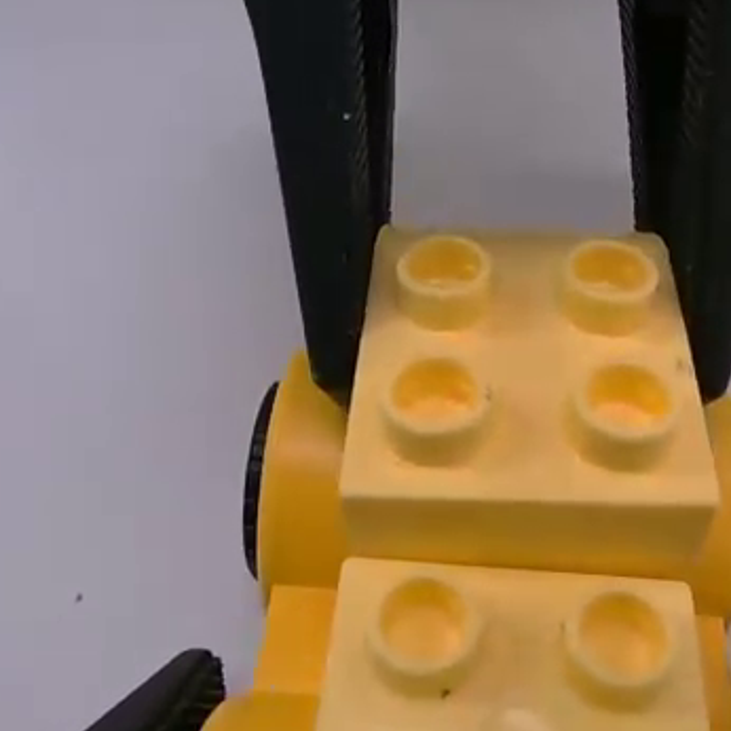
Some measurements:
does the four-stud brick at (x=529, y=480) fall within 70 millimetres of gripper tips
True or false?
true
